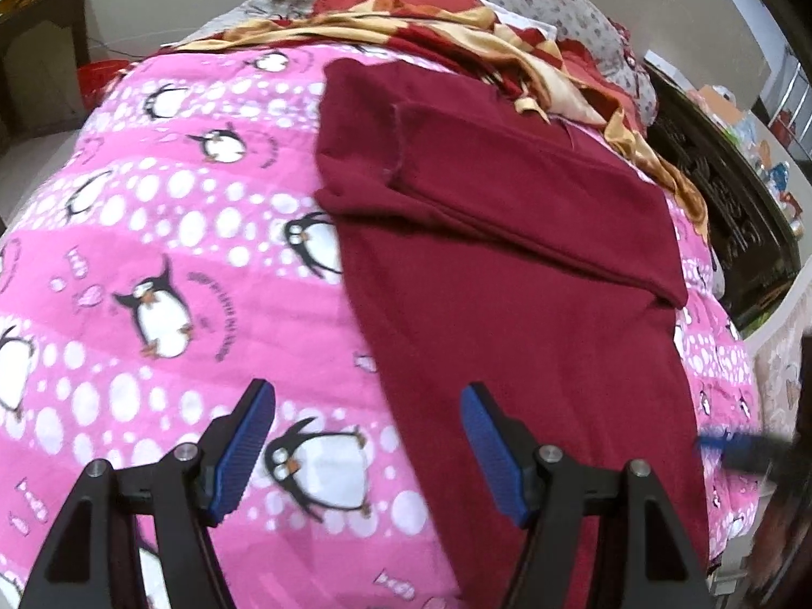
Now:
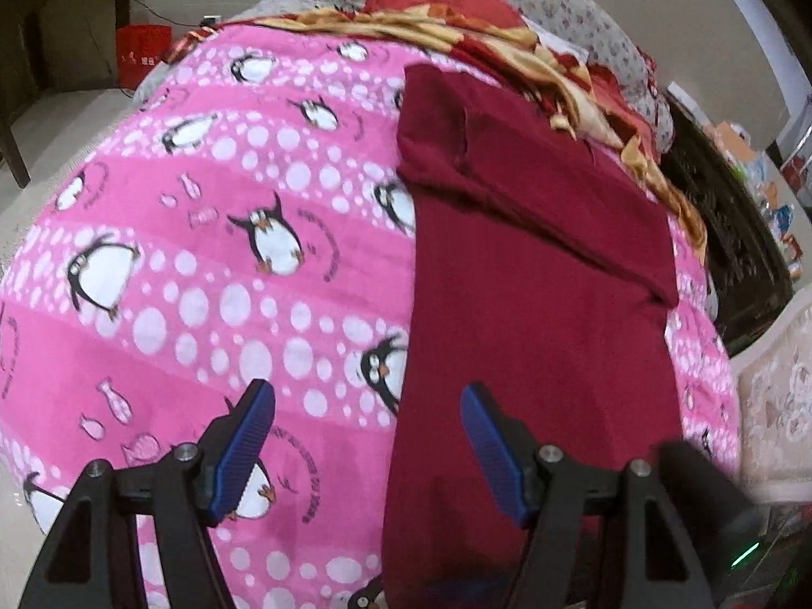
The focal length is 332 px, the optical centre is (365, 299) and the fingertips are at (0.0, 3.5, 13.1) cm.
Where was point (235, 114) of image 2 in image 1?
[129, 165]
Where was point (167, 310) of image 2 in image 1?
[61, 409]
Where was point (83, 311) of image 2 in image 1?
out of view
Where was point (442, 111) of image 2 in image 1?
[366, 114]
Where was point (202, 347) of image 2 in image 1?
[97, 448]
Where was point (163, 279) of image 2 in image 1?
[55, 375]
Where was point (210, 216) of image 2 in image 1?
[95, 298]
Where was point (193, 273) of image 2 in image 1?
[81, 366]
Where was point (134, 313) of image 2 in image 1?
[34, 414]
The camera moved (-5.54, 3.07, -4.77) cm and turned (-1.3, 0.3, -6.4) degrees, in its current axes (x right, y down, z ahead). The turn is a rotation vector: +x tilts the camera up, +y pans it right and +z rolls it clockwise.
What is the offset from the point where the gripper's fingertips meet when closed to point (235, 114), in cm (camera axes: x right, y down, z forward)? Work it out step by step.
Match in image 1: (129, 165)
Lens distortion: too large to triangulate
Estimated depth: about 22.9 cm
Right of the camera: about -10.8 cm
Down from the camera: about -15.3 cm
From the fingertips = (right, down, depth) - fingertips = (-10.8, -15.3, 22.9) - (0.0, 3.5, 13.1) = (-10.8, -18.8, 9.8) cm
Between the fingers? no
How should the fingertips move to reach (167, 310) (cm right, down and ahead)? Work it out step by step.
Match in image 1: (61, 409)
Lens distortion: too large to triangulate
Estimated depth: about 15.9 cm
Right of the camera: about -10.8 cm
Down from the camera: about 0.6 cm
From the fingertips = (right, down, depth) - fingertips = (-10.8, 0.6, 15.9) - (0.0, 3.5, 13.1) = (-10.8, -2.9, 2.8) cm
Between the fingers? no
